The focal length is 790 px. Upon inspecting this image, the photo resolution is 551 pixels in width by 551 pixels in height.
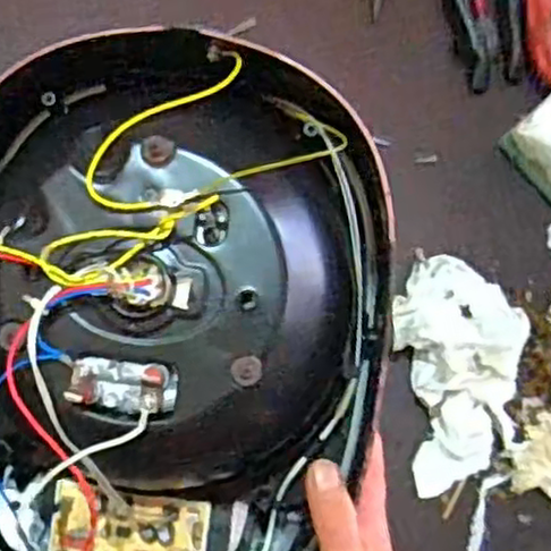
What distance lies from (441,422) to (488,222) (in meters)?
0.157

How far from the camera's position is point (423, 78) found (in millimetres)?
635

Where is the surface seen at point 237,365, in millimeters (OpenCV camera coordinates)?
(-19, 44, 389)

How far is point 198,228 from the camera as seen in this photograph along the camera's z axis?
16.00 inches

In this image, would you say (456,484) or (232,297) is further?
(456,484)

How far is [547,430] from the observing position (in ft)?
1.890

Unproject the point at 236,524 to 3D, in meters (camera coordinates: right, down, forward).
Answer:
(-0.025, 0.154, 0.492)

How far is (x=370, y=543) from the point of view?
44.3 cm

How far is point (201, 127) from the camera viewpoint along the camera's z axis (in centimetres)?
50.8

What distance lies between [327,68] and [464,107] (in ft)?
0.357

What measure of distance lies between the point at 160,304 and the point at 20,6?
39.2 centimetres

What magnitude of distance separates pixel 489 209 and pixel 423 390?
15.1 cm

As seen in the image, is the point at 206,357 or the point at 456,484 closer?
the point at 206,357

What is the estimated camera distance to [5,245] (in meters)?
0.390

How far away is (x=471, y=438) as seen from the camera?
22.79 inches

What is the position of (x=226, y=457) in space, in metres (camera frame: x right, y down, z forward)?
(-0.031, 0.110, 0.482)

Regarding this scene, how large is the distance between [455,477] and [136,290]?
30.1cm

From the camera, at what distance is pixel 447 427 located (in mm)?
579

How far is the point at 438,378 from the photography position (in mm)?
581

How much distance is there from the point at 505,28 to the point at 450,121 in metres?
0.086
